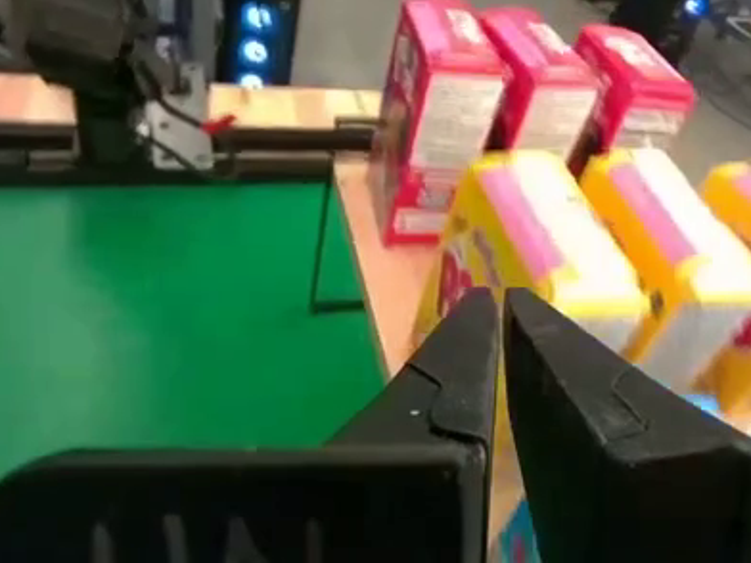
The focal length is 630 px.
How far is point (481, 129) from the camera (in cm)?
31.5
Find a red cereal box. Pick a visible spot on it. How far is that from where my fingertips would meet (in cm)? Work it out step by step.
Where the fingertips would meet: pixel (514, 322), depth ≈ 10.9 cm
Red cereal box: pixel (552, 94), depth ≈ 31.1 cm
Ahead = object depth − fingertip depth = 31.1 − 10.9 = 20.2 cm
Right of the fingertips ≈ 3.8 cm
Down from the fingertips ≈ -7.9 cm
Distance = √(ahead² + right² + down²) = √(20.2² + 3.8² + (-7.9)²) = 22.0 cm
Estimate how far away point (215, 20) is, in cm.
152.4
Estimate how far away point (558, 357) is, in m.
0.078
